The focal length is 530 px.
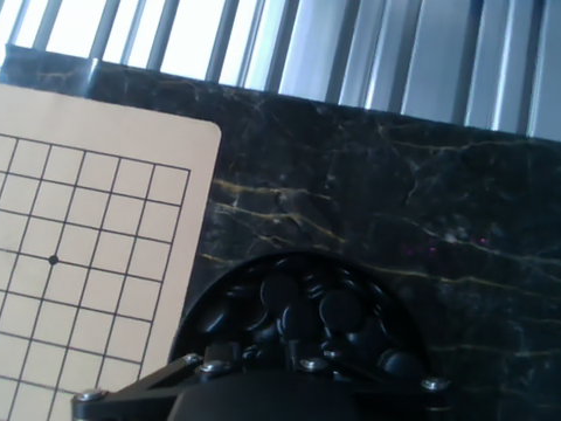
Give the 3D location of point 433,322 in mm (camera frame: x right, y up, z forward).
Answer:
(89, -65, 310)

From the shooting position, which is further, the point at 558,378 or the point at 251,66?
the point at 251,66

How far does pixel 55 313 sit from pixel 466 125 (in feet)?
0.913

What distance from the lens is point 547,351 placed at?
1.002 ft

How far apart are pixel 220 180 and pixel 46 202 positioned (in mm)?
110

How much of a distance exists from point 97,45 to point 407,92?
20.8 centimetres

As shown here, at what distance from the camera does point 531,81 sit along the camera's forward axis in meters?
0.341

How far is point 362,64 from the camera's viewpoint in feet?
1.136

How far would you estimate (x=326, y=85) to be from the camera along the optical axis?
344mm

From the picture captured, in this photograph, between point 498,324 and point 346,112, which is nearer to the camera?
point 498,324

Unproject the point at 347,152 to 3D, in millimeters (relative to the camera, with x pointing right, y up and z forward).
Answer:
(42, 36, 332)

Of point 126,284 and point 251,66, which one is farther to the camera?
point 251,66

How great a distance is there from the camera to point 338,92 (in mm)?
343

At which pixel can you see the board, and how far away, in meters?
(35, 200), 0.331 meters

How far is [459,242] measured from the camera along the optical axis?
1.047 feet

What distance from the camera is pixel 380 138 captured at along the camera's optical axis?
0.334 meters

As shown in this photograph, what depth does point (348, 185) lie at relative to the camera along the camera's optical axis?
328 millimetres

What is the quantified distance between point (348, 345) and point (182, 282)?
0.110 m
